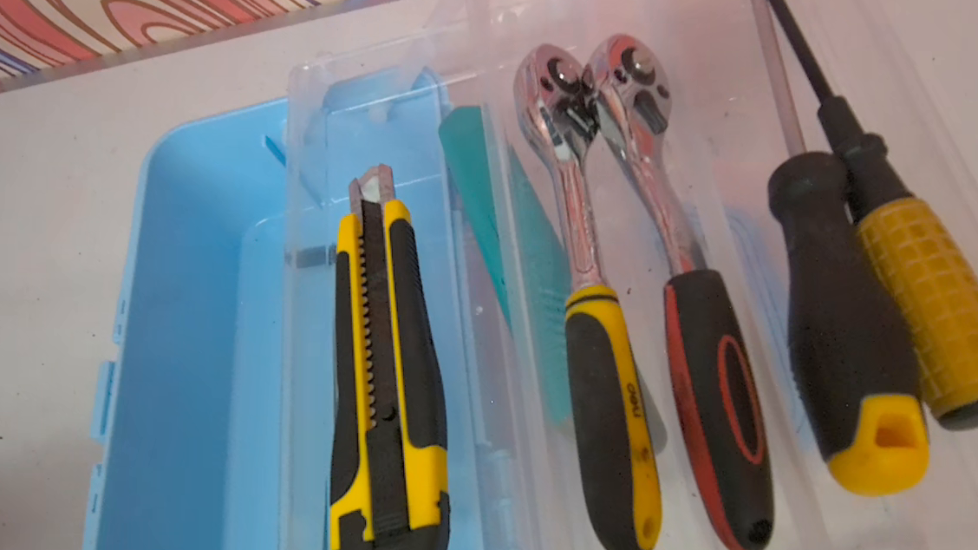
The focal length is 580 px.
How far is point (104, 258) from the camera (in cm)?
37.3
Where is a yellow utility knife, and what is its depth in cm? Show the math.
Position in the image: (384, 405)
Endpoints: (335, 393), (442, 396)
Span in the image = √((442 - 335)² + (396 - 393)²) = 107 px
Physical span ≈ 3.8 cm
Depth = focal length × physical span / span in the image = 580 × 3.8 / 107 = 20.6 cm
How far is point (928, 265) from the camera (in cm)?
14.5
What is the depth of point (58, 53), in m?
0.473
